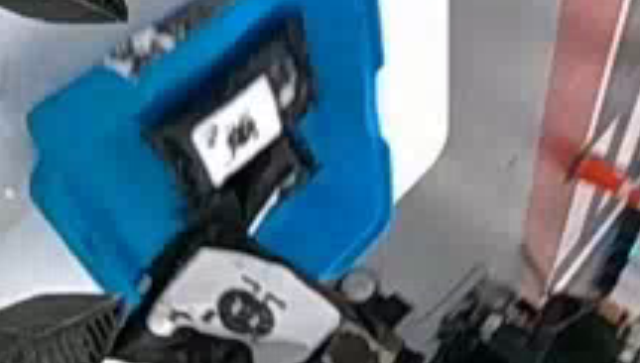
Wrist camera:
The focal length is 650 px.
[INFO] proximity winner point 483,162 vs point 516,203: point 483,162
[INFO] distance between point 10,236 and point 537,343 (metres): 4.26
[INFO] point 570,49 or point 10,236 in front: point 10,236
